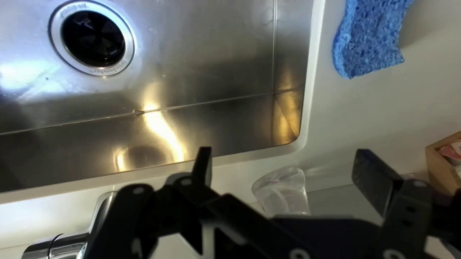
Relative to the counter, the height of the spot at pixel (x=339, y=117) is 0.0 cm.
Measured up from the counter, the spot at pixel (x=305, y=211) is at 6.8 cm.
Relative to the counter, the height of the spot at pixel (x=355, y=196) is 2.5 cm.
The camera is 24.6 cm above the counter.
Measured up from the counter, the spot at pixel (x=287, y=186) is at 2.3 cm.
